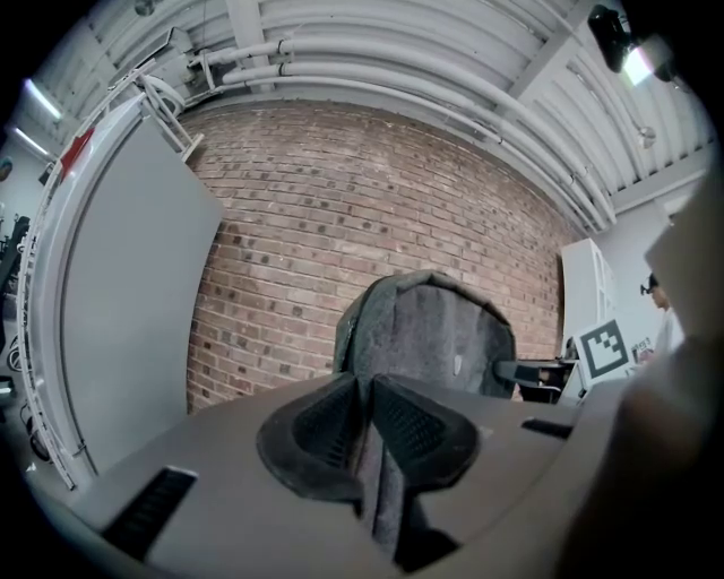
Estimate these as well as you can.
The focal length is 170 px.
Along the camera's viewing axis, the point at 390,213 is 74 cm out.
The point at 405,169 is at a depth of 79 cm.
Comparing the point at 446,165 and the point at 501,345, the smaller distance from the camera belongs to the point at 501,345.
